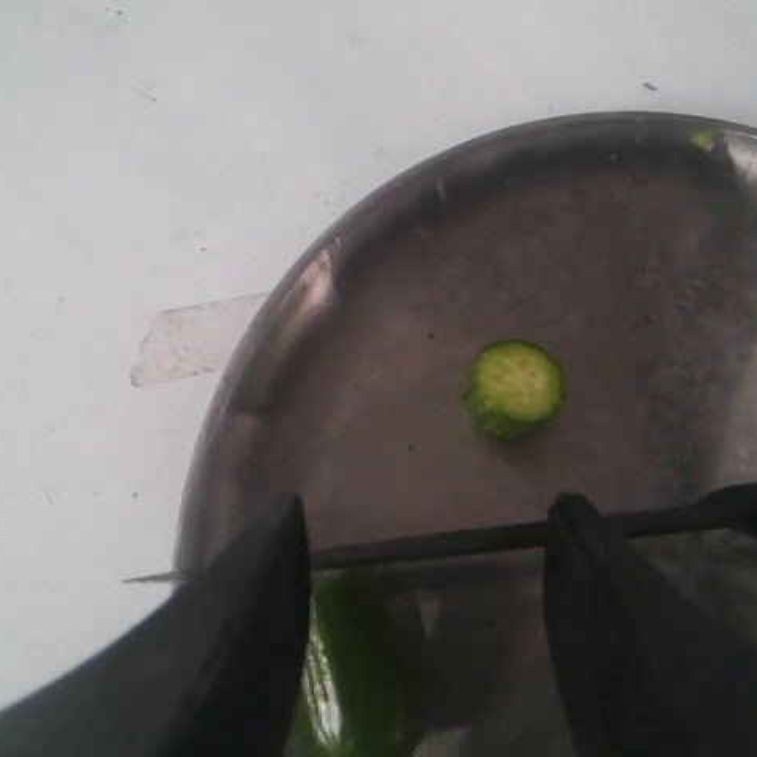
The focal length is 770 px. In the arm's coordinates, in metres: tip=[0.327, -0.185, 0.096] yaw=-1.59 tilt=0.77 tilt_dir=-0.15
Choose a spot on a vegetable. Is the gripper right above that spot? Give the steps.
Vegetable: at (350, 671)
Spot straight below the gripper: (386, 593)
Offset right in the picture ≈ -0.008 m
Offset up in the picture ≈ -0.016 m
Picture right, in the arm's axes = (cos(yaw), sin(yaw)) = (cos(-1.59), sin(-1.59)) = (-0.019, -1.000)
Picture up, in the arm's axes = (-sin(yaw), cos(yaw)) = (1.000, -0.019)
Move = offset right * picture right + offset up * picture up = -0.008 * (-0.019, -1.000) + (-0.016) * (1.000, -0.019) = (-0.016, 0.008) m
New position = tip + move = (0.327, -0.185) + (-0.016, 0.008) = (0.311, -0.177) m
Distance to move = sqrt((-0.016)^2 + 0.008^2) = 0.018 m
Lined up (within 0.02 m)? 0.018 < 0.02, so yes
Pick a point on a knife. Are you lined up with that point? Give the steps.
Knife: at (494, 541)
Spot straight below the gripper: (386, 593)
Offset right in the picture ≈ 0.028 m
Offset up in the picture ≈ 0.014 m
Picture right, in the arm's axes = (cos(yaw), sin(yaw)) = (cos(-1.59), sin(-1.59)) = (-0.019, -1.000)
Picture up, in the arm's axes = (-sin(yaw), cos(yaw)) = (1.000, -0.019)
Move = offset right * picture right + offset up * picture up = 0.028 * (-0.019, -1.000) + 0.014 * (1.000, -0.019) = (0.013, -0.028) m
New position = tip + move = (0.327, -0.185) + (0.013, -0.028) = (0.340, -0.213) m
Distance to move = sqrt(0.013^2 + (-0.028)^2) = 0.031 m
Lined up (within 0.02 m)? 0.031 >= 0.02, so no
